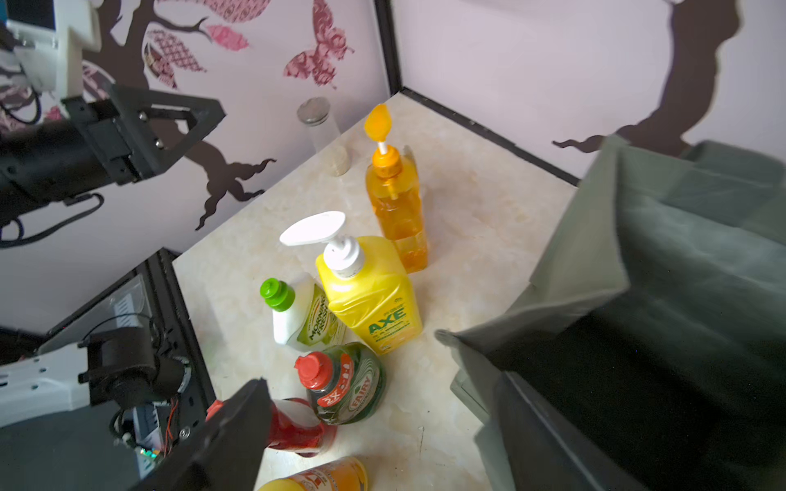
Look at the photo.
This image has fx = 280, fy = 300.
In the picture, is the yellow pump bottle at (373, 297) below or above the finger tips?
Above
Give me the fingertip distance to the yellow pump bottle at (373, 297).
176 mm
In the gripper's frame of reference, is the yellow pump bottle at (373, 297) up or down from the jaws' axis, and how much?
Down 83 mm
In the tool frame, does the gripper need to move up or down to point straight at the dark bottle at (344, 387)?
Down
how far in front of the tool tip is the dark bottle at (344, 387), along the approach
121 mm
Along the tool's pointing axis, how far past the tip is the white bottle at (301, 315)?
198 mm
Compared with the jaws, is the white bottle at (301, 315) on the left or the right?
Left
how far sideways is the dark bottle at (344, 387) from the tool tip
Left 40 mm
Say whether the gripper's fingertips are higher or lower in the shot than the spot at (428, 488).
Higher
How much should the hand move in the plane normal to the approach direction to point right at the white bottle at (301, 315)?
Left 102 mm, down 143 mm
